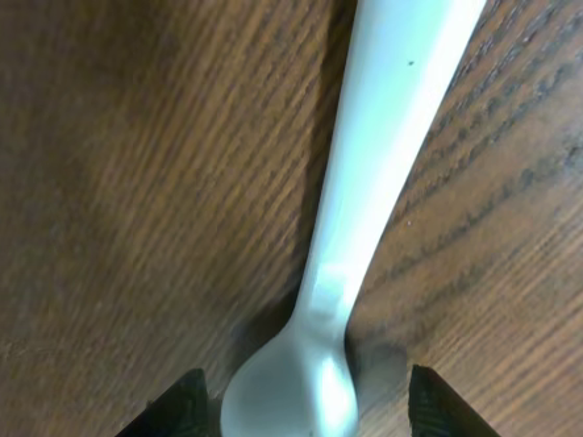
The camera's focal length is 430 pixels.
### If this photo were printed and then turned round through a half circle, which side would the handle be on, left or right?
left

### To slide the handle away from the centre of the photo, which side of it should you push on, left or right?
left

